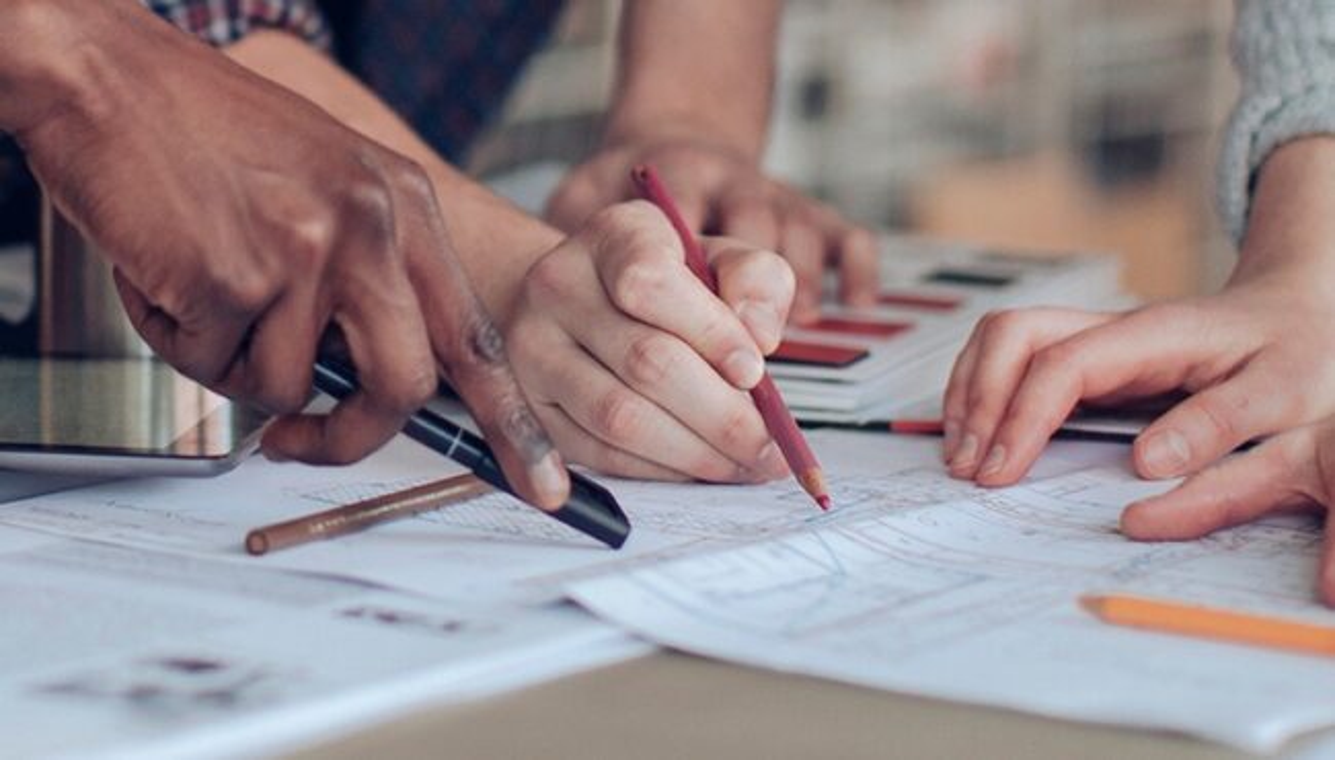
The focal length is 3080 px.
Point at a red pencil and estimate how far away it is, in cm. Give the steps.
Location: (767, 383)
Edge pixels: (643, 165), (828, 506)
Span in the image = √((828 - 643)² + (506 - 165)²) = 388 px
Physical span ≈ 12.5 cm
Distance from the camera = focal length × physical span / span in the image = 3080 × 12.5 / 388 = 99.2 cm
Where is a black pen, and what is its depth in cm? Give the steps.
Location: (483, 461)
Edge pixels: (315, 370), (627, 530)
Span in the image = √((627 - 315)² + (530 - 370)²) = 351 px
Physical span ≈ 10.5 cm
Distance from the camera = focal length × physical span / span in the image = 3080 × 10.5 / 351 = 92.1 cm
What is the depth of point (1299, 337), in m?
1.06
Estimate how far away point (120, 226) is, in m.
0.87
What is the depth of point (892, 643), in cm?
82.9
